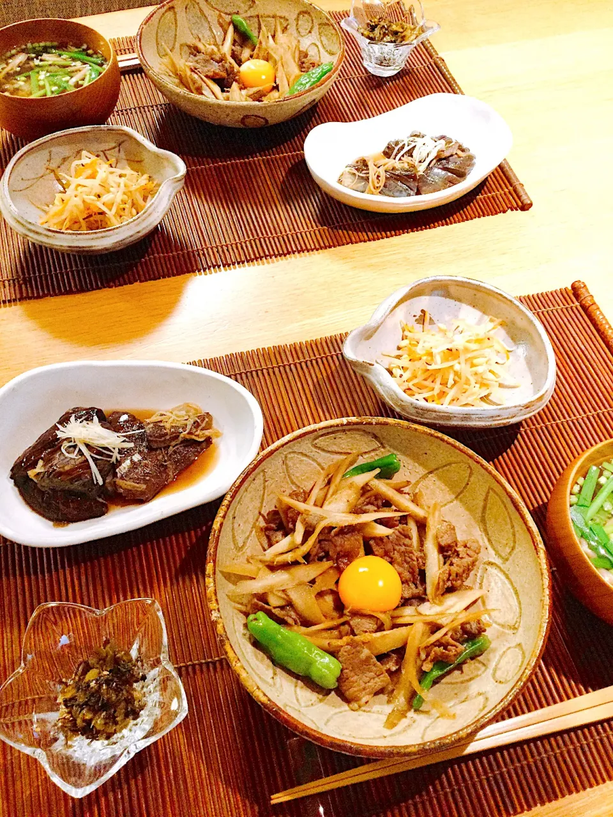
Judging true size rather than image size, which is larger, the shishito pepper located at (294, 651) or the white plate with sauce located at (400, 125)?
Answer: the white plate with sauce
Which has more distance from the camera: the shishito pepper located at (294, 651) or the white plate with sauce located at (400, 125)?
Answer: the white plate with sauce
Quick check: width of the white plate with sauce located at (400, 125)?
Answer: 103mm
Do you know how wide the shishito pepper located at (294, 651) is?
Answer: 22mm
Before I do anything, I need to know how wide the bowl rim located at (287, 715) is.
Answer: 203mm
